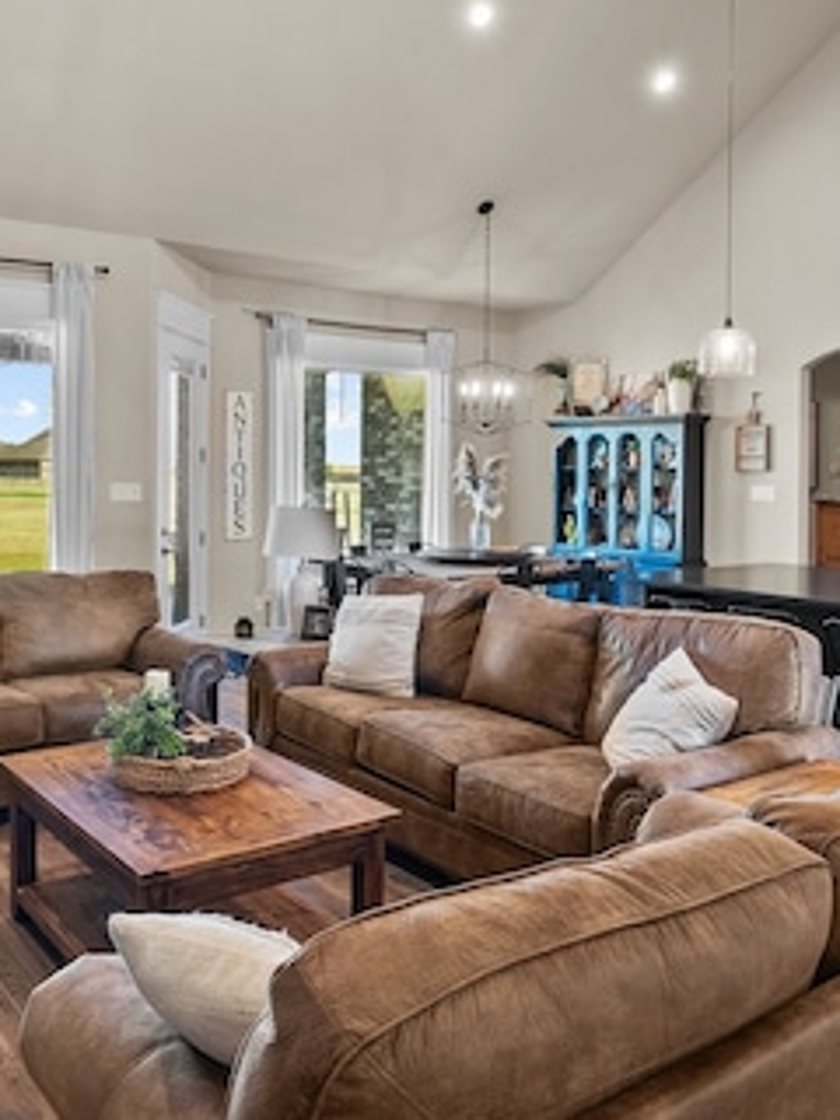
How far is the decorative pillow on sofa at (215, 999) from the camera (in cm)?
140.4
